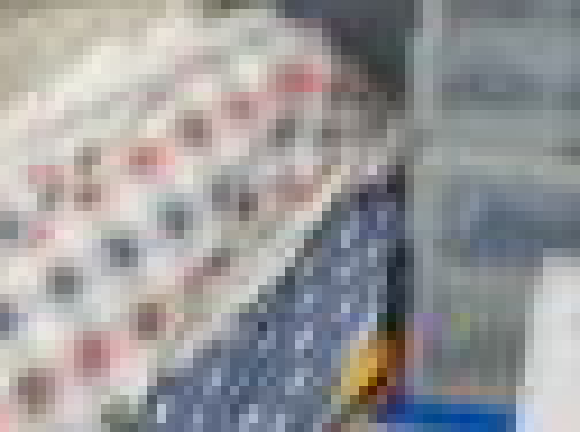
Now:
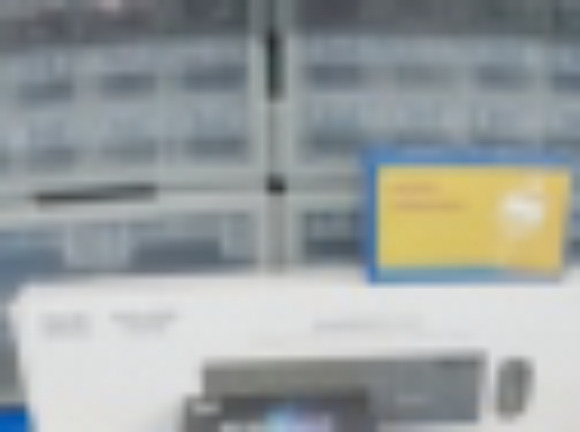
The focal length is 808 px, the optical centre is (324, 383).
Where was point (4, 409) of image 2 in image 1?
[452, 405]
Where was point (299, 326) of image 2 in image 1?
out of view
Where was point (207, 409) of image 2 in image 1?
out of view
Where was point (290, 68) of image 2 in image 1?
out of view
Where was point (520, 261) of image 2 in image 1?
out of view
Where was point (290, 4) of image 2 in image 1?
out of view
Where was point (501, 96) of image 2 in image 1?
out of view
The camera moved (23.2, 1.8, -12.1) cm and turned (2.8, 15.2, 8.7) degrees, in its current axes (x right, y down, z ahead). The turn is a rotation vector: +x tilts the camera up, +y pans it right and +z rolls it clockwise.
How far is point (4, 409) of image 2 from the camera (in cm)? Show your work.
In image 1: (452, 405)
Lens distortion: too large to triangulate
Estimated depth ≈ 71.9 cm
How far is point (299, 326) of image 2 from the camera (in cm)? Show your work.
In image 1: out of view, so can't triangulate
Estimated depth ≈ 61.1 cm
